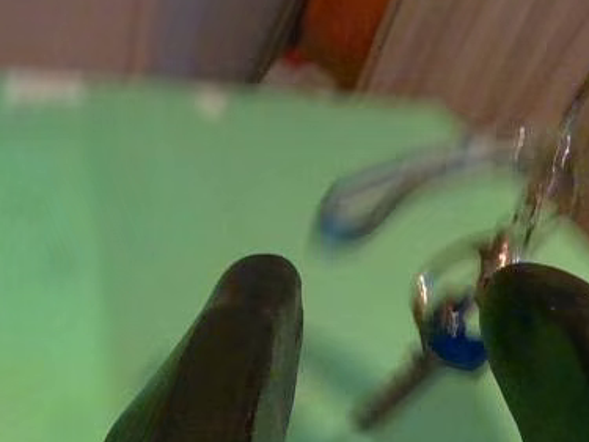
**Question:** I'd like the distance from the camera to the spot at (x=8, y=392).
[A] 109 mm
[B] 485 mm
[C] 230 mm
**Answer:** [C]

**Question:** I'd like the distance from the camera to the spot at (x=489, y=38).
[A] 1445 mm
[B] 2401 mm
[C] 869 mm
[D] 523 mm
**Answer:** [C]

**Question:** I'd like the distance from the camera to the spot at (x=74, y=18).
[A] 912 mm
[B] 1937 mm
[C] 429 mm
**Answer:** [A]

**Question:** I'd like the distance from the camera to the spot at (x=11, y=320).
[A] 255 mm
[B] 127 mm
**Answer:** [A]

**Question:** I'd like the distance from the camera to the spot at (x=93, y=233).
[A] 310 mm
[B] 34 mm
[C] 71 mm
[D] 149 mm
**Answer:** [A]

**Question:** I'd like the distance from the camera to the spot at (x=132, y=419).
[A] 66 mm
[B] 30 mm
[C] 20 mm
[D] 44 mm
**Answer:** [A]

